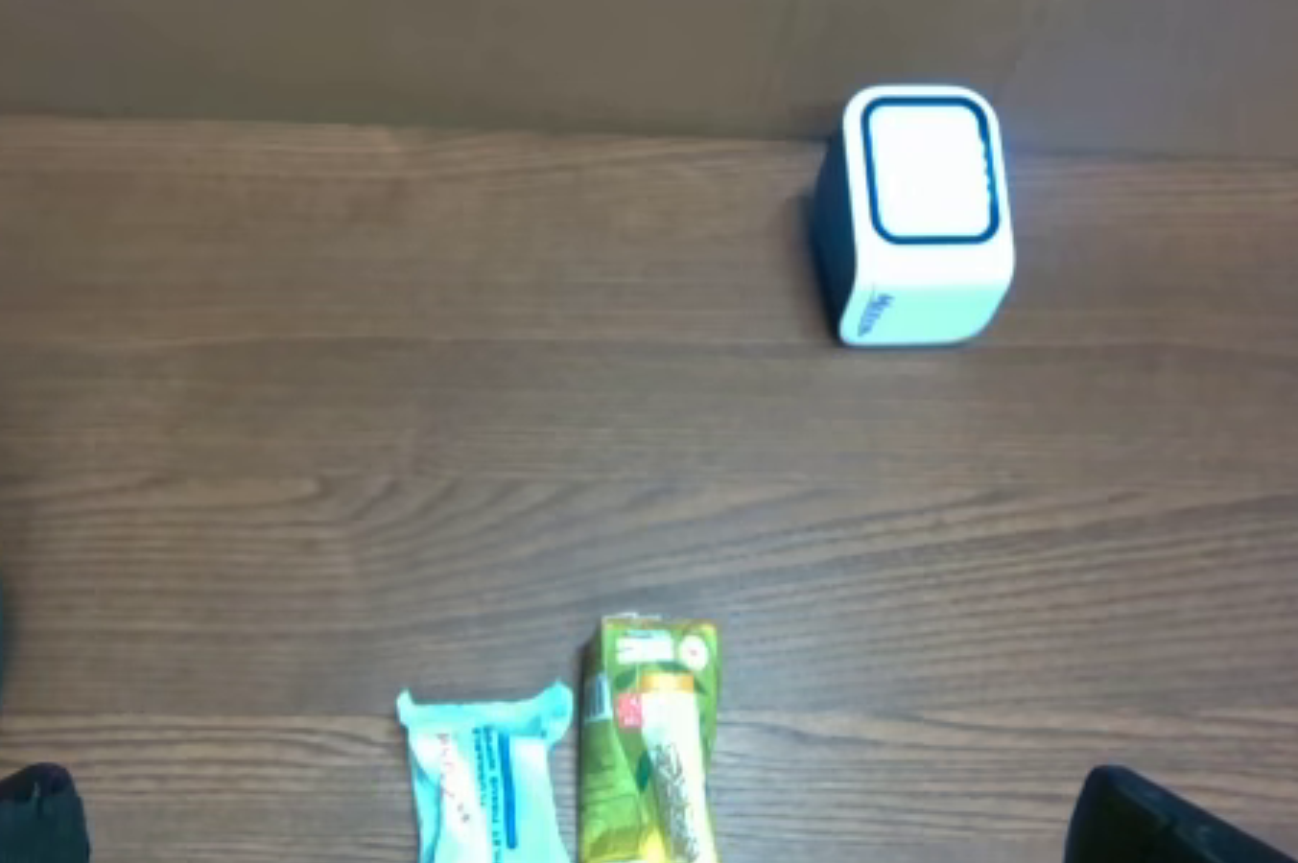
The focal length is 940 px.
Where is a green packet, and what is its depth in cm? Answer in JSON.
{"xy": [654, 660], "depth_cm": 39.9}
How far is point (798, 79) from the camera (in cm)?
57.3
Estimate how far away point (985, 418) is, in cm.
52.0
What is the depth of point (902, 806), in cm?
42.5
